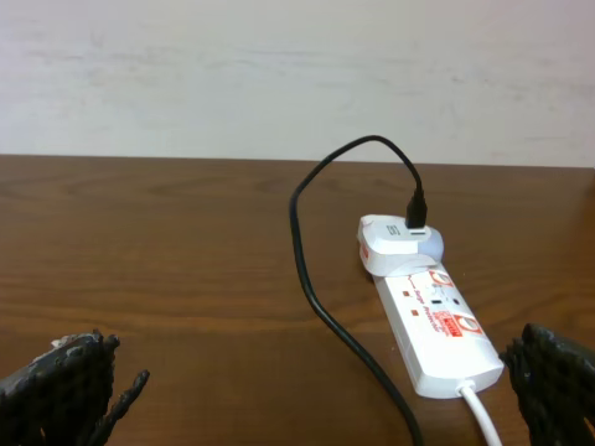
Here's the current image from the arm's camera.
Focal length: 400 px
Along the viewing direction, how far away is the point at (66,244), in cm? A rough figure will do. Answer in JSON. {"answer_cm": 41}
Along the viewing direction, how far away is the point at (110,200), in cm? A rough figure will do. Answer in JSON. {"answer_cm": 49}
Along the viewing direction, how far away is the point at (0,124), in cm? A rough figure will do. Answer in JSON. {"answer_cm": 56}
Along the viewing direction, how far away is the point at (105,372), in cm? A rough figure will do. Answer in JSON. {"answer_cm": 9}
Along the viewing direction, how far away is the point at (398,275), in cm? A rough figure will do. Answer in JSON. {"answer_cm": 35}
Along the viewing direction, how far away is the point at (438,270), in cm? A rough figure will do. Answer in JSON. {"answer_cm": 36}
